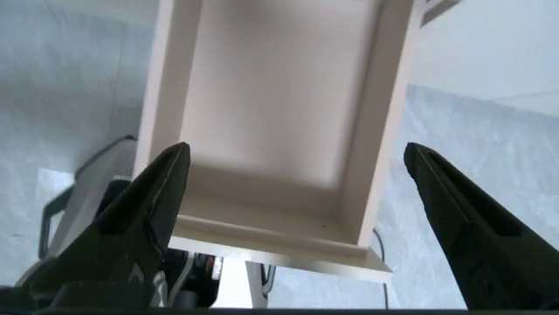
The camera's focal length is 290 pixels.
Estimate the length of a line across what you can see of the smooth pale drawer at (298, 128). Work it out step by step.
Actual size ≈ 36.3 cm
Edges: (144, 110), (392, 140)
Size in pixels = √((392 − 144)² + (140 − 110)²) = 250 px
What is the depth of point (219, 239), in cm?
39.4
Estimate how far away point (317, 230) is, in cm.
46.1
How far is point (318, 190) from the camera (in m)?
0.568
